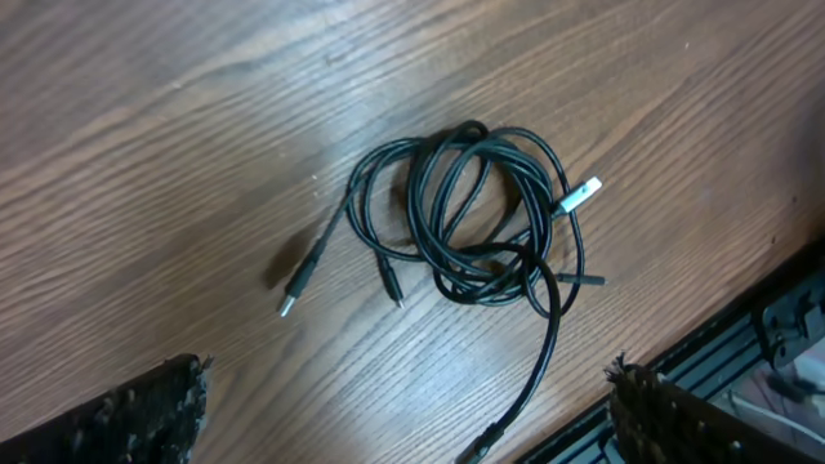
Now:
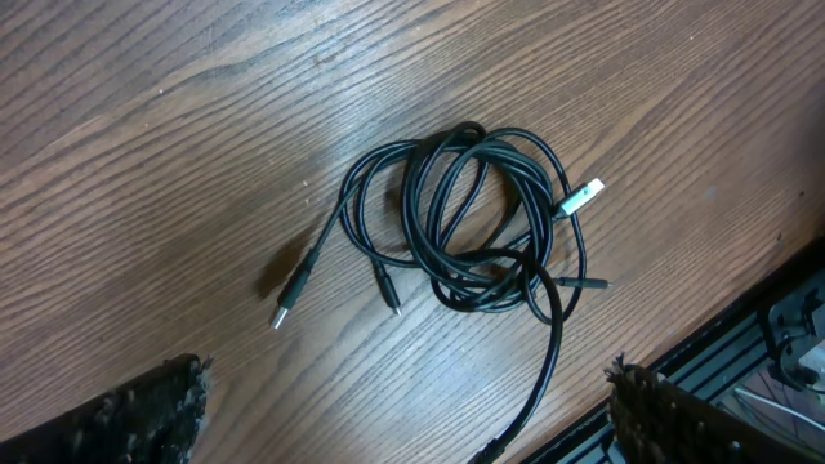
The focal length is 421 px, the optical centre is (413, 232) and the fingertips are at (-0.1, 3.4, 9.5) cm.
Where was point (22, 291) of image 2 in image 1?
[39, 276]
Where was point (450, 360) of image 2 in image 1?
[451, 354]
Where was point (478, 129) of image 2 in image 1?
[481, 128]
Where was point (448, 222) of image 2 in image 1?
[451, 218]
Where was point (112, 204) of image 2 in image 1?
[128, 193]
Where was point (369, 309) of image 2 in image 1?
[372, 302]
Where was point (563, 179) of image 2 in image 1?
[563, 179]
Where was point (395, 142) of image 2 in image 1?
[400, 139]
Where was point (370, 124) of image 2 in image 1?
[377, 121]
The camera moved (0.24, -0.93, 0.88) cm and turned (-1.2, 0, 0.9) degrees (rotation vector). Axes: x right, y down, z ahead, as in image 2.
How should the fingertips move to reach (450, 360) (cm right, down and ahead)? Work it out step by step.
In image 1: (451, 354)
Lens distortion: small
Without the rotation = (451, 354) rotated by (1.2, 0, -0.9) degrees = (453, 344)
Parallax in y = 344 − 360 = -16 px
Pixels from centre = 344 − 232 = 112 px
Depth = (focal length × move down − pixels from centre × move ahead) ÷ parallax = (421 × (-0.93) − 112 × 0.88) ÷ (-16) = (-391.53 − 98.56) ÷ (-16) = -490.09 ÷ (-16) = 30.6 cm
Right of the camera = (x − centre x) × depth ÷ focal length = (450 − 413) × 30.6 ÷ 421 = 2.7 cm
Down from the camera = (y − centre y) × depth ÷ focal length = (360 − 232) × 30.6 ÷ 421 = 9.3 cm
From the fingertips = (right, down, depth) − fingertips = (2.7, 9.3, 30.6) − (-0.1, 3.4, 9.5) = (2.8, 5.9, 21.1) cm
Between the fingers? no
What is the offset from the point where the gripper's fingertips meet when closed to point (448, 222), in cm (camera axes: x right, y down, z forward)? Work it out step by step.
In image 1: (451, 218)
Lens distortion: small
Without the rotation = (451, 218) rotated by (1.2, 0, -0.9) degrees = (451, 209)
Parallax in y = 209 − 222 = -13 px
Pixels from centre = 209 − 232 = -23 px
Depth = (focal length × move down − pixels from centre × move ahead) ÷ parallax = (421 × (-0.93) − (-23) × 0.88) ÷ (-13) = (-391.53 − (-20.24)) ÷ (-13) = -371.29 ÷ (-13) = 28.6 cm
Right of the camera = (x − centre x) × depth ÷ focal length = (448 − 413) × 28.6 ÷ 421 = 2.4 cm
Down from the camera = (y − centre y) × depth ÷ focal length = (222 − 232) × 28.6 ÷ 421 = -0.7 cm
From the fingertips = (right, down, depth) − fingertips = (2.4, -0.7, 28.6) − (-0.1, 3.4, 9.5) = (2.5, -4.1, 19.1) cm
Between the fingers? no
